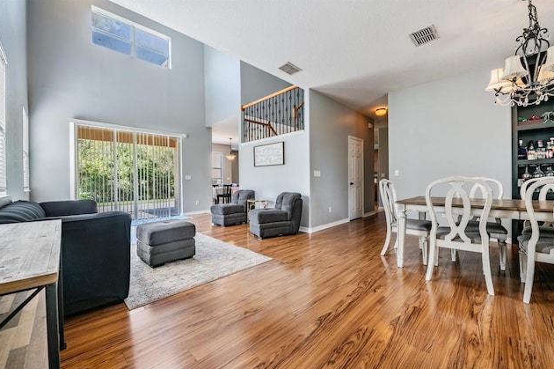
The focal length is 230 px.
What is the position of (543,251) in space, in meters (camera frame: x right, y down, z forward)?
(2.18, 0.55, 1.92)

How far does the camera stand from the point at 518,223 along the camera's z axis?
362 cm

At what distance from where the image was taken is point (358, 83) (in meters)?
4.36

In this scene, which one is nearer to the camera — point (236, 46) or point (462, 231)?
point (462, 231)

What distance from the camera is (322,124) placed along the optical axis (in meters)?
4.99

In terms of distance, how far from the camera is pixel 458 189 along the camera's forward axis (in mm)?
2180

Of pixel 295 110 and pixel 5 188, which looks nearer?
pixel 5 188

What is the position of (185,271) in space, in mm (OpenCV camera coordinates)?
(-1029, 982, 2652)

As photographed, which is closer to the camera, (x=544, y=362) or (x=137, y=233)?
(x=544, y=362)

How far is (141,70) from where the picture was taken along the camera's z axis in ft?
21.4

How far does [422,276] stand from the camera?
8.15ft

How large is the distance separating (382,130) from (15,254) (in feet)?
27.9

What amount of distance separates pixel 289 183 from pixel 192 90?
488 cm

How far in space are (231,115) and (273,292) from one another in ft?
18.4

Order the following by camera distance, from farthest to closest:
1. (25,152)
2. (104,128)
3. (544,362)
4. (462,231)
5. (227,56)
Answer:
1. (227,56)
2. (104,128)
3. (25,152)
4. (462,231)
5. (544,362)

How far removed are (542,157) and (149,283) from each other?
538 cm

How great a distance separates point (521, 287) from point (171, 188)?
7193mm

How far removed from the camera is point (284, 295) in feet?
6.93

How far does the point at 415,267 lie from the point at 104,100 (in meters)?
7.38

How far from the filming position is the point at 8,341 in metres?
1.00

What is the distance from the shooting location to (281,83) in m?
7.91

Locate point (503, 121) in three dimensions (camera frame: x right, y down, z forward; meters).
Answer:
(3.51, -0.98, 3.62)

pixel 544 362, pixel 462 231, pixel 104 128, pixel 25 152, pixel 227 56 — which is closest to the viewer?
pixel 544 362
